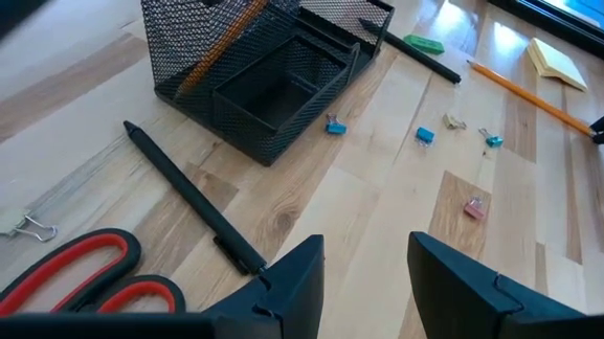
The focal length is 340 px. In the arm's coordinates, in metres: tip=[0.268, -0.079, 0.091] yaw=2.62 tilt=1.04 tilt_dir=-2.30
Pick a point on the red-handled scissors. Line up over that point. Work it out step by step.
Red-handled scissors: pixel (108, 291)
Spot straight below the gripper: (295, 333)
Offset right in the picture ~ -0.096 m
Offset up in the picture ~ 0.011 m
Picture right, in the arm's axes = (cos(yaw), sin(yaw)) = (cos(2.62), sin(2.62)) = (-0.867, 0.498)
Picture up, in the arm's axes = (-sin(yaw), cos(yaw)) = (-0.498, -0.867)
Move = offset right * picture right + offset up * picture up = -0.096 * (-0.867, 0.498) + 0.011 * (-0.498, -0.867) = (0.078, -0.057) m
Goal = tip + move = (0.268, -0.079) + (0.078, -0.057) = (0.346, -0.136) m
Distance to move = sqrt(0.078**2 + (-0.057)**2) = 0.097 m
Already lined up (within 0.02 m)? 0.097 >= 0.02, so no
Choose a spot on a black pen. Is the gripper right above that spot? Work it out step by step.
Black pen: pixel (247, 261)
Spot straight below the gripper: (295, 333)
Offset right in the picture ~ -0.032 m
Offset up in the picture ~ 0.036 m
Picture right, in the arm's axes = (cos(yaw), sin(yaw)) = (cos(2.62), sin(2.62)) = (-0.867, 0.498)
Picture up, in the arm's axes = (-sin(yaw), cos(yaw)) = (-0.498, -0.867)
Move = offset right * picture right + offset up * picture up = -0.032 * (-0.867, 0.498) + 0.036 * (-0.498, -0.867) = (0.010, -0.047) m
Goal = tip + move = (0.268, -0.079) + (0.010, -0.047) = (0.278, -0.126) m
Distance to move = sqrt(0.010**2 + (-0.047)**2) = 0.048 m
Lined up (within 0.02 m)? 0.048 >= 0.02, so no
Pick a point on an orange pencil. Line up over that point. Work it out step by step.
Orange pencil: pixel (573, 121)
Spot straight below the gripper: (295, 333)
Offset right in the picture ~ 0.316 m
Offset up in the picture ~ 0.262 m
Picture right, in the arm's axes = (cos(yaw), sin(yaw)) = (cos(2.62), sin(2.62)) = (-0.867, 0.498)
Picture up, in the arm's axes = (-sin(yaw), cos(yaw)) = (-0.498, -0.867)
Move = offset right * picture right + offset up * picture up = 0.316 * (-0.867, 0.498) + 0.262 * (-0.498, -0.867) = (-0.404, -0.070) m
Goal = tip + move = (0.268, -0.079) + (-0.404, -0.070) = (-0.136, -0.149) m
Distance to move = sqrt((-0.404)**2 + (-0.070)**2) = 0.410 m
Already lined up (within 0.02 m)? 0.410 >= 0.02, so no
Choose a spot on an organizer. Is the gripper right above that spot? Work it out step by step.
Organizer: pixel (256, 59)
Spot straight below the gripper: (295, 333)
Offset right in the picture ~ -0.052 m
Offset up in the picture ~ 0.186 m
Picture right, in the arm's axes = (cos(yaw), sin(yaw)) = (cos(2.62), sin(2.62)) = (-0.867, 0.498)
Picture up, in the arm's axes = (-sin(yaw), cos(yaw)) = (-0.498, -0.867)
Move = offset right * picture right + offset up * picture up = -0.052 * (-0.867, 0.498) + 0.186 * (-0.498, -0.867) = (-0.048, -0.187) m
Goal = tip + move = (0.268, -0.079) + (-0.048, -0.187) = (0.220, -0.266) m
Distance to move = sqrt((-0.048)**2 + (-0.187)**2) = 0.193 m
Lined up (within 0.02 m)? 0.193 >= 0.02, so no
